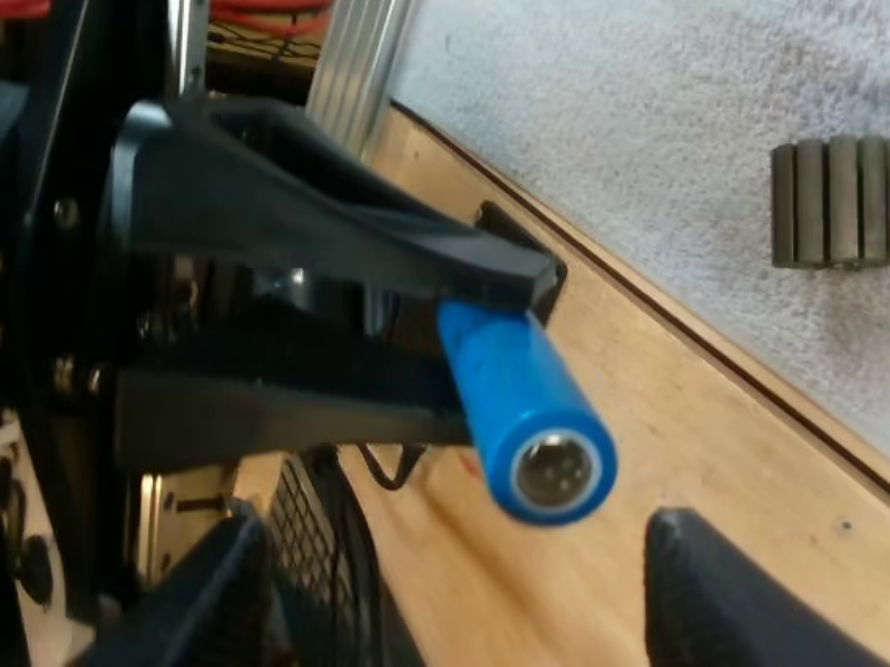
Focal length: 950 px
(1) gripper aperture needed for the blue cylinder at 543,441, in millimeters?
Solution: 17 mm
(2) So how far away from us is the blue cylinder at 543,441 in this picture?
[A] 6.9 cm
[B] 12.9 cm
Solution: [B] 12.9 cm
